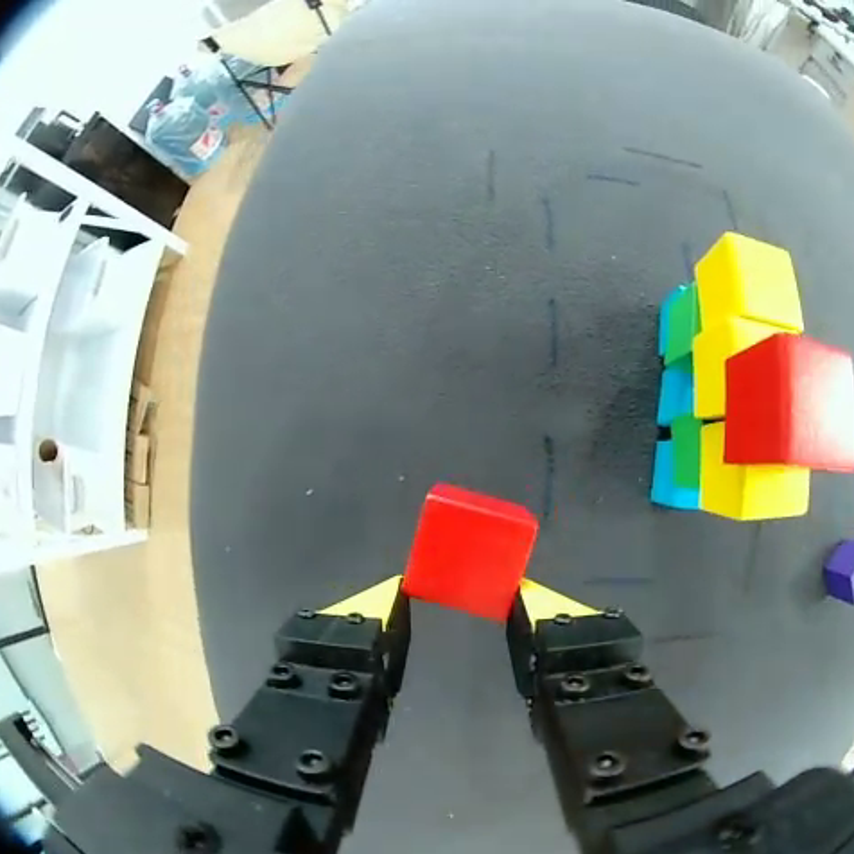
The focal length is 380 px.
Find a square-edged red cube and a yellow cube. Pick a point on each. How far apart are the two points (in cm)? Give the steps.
Square-edged red cube: at (472, 542), depth ≈ 9.3 cm
Yellow cube: at (745, 492), depth ≈ 8.5 cm
Gap across the image ≈ 8.0 cm
Depth gap = 9.3 - 8.5 = 0.8 cm
Total distance = √(gap across the image² + depth gap²) = √(8.0² + 0.8²) = 8.0 cm
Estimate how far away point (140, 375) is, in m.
1.033
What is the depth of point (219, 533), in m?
0.198
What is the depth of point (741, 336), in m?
0.087
